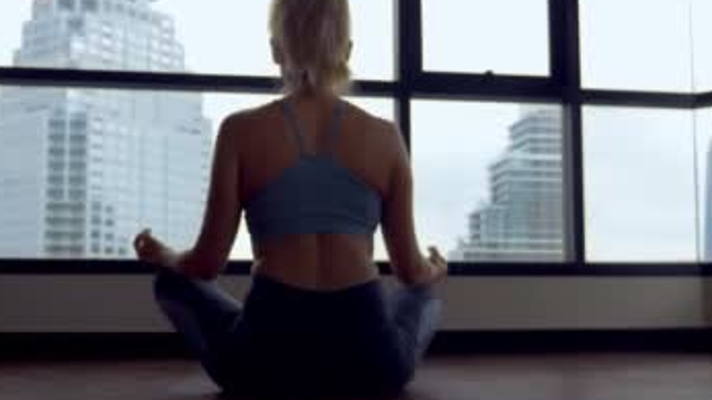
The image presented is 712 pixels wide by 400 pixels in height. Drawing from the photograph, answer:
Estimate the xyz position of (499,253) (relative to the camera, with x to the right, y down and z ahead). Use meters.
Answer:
(0.70, 0.26, 3.99)

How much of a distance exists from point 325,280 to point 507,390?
671mm

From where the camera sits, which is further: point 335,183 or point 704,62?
point 704,62

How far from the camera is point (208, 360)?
1.79 m

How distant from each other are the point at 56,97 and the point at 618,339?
113 inches

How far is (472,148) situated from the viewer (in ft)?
13.5

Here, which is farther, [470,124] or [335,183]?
[470,124]

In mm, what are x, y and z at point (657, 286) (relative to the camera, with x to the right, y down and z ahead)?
(1485, 426, 4025)

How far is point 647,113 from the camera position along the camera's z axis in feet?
13.7

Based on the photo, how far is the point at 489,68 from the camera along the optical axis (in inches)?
163

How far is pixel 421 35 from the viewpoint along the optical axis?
405 centimetres

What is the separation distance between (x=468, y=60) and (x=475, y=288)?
113cm

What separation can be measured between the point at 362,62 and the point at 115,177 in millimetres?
1293

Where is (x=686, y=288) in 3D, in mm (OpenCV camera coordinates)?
(1636, 439, 4049)

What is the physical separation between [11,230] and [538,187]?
2.50m

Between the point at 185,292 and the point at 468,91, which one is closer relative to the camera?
the point at 185,292

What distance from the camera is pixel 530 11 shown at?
4.23 meters

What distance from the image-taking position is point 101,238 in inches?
146

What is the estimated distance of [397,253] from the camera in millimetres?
1881

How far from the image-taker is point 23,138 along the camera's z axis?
12.2ft

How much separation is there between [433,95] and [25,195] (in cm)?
197
